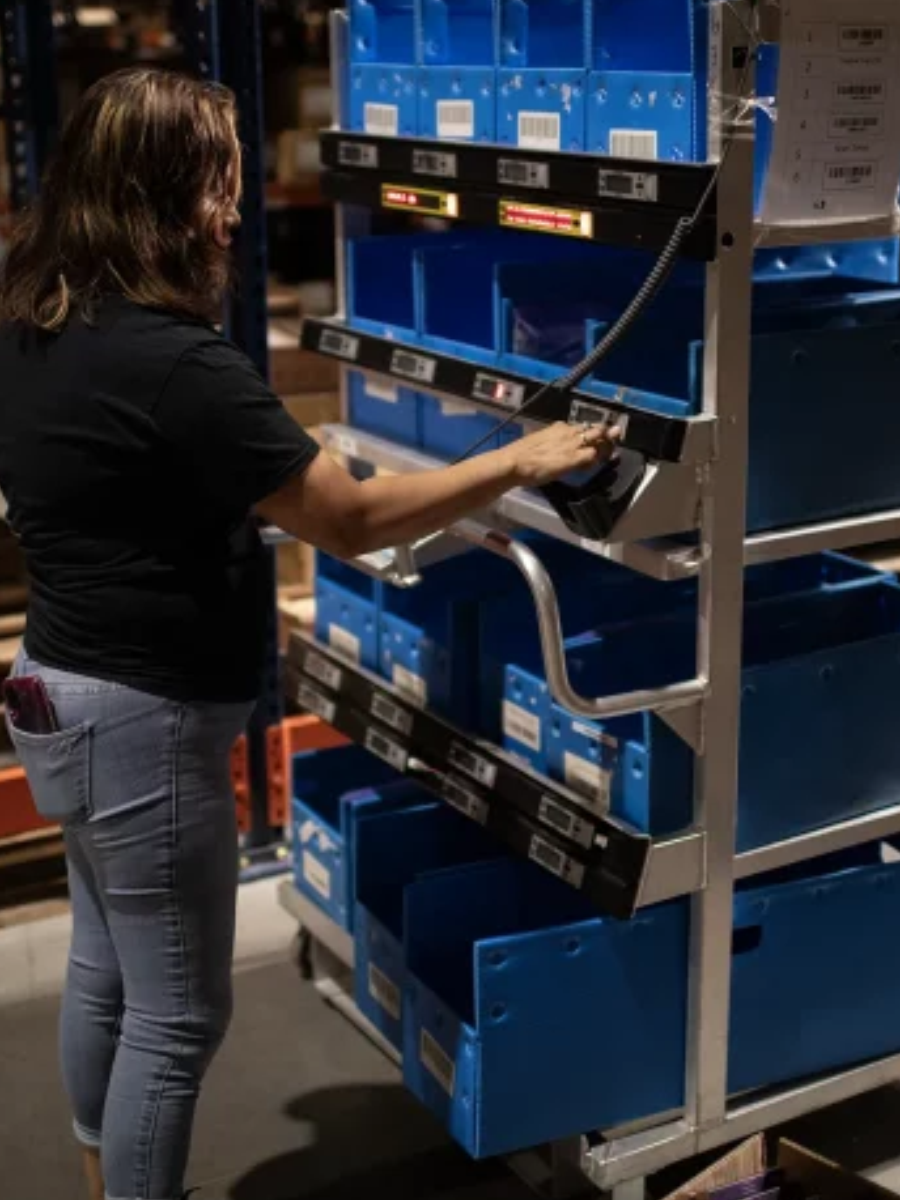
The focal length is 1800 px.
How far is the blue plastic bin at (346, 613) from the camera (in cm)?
355.3
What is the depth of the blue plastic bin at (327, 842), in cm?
352.7
